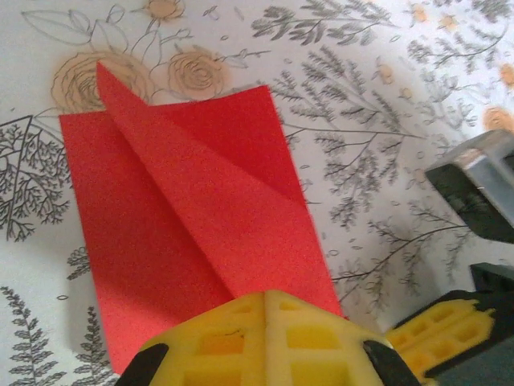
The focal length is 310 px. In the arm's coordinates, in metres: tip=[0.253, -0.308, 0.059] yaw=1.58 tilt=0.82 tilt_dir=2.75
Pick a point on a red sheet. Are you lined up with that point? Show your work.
Red sheet: pixel (193, 233)
Where the gripper would land if it went straight down: (227, 302)
Gap right in the image ≈ -0.017 m
Gap up in the image ≈ 0.027 m
Image right, in the arm's axes = (cos(yaw), sin(yaw)) = (cos(1.58), sin(1.58)) = (-0.009, 1.000)
Image up, in the arm's axes = (-sin(yaw), cos(yaw)) = (-1.000, -0.009)
Move = gap right · image right + gap up · image up = -0.017 · (-0.009, 1.000) + 0.027 · (-1.000, -0.009) = (-0.027, -0.017) m
Target = tip + move = (0.253, -0.308) + (-0.027, -0.017) = (0.226, -0.325) m
Length of the move = √((-0.027)² + (-0.017)²) = 0.032 m
Lined up (within 0.02 m)? 0.032 ≥ 0.02, so no
